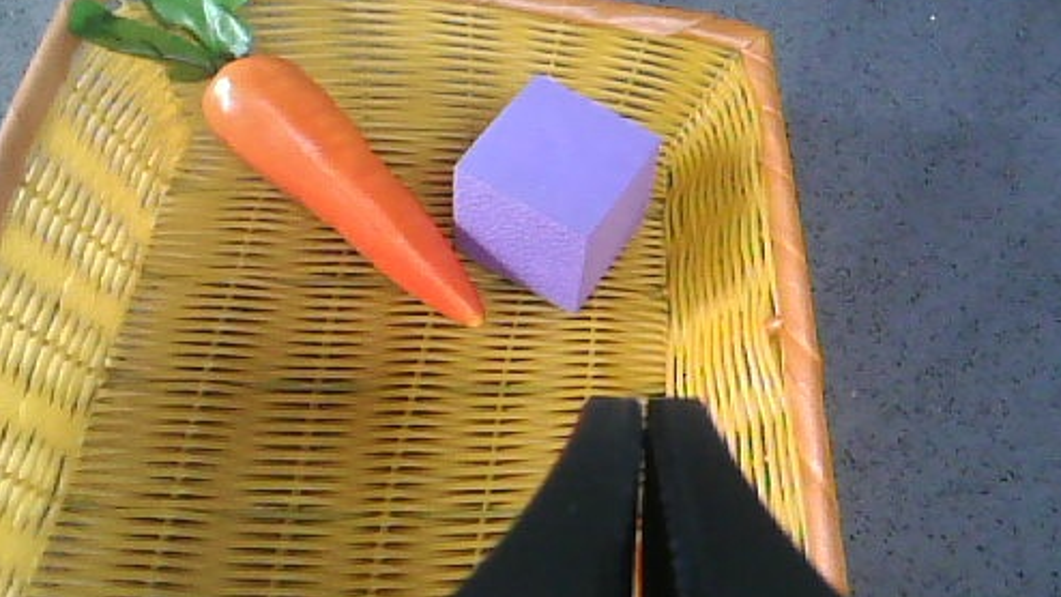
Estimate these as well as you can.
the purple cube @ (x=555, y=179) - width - 3.0 inches.
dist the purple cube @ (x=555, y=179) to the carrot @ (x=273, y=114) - 4.3 inches.
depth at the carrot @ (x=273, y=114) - 15.9 inches.
